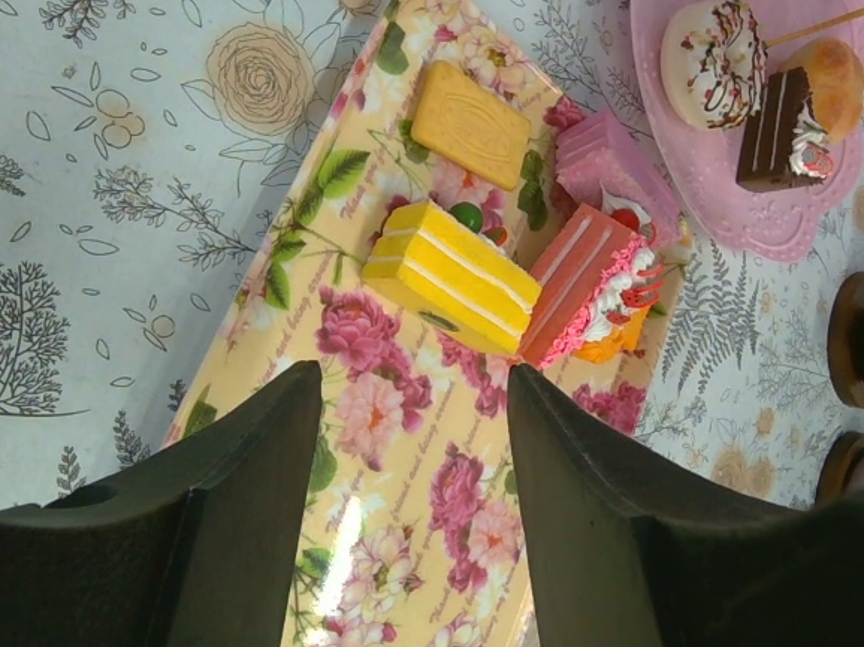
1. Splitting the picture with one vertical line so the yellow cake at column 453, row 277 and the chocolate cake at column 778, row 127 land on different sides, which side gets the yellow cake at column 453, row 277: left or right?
left
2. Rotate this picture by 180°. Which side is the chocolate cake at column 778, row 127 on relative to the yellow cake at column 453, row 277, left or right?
left
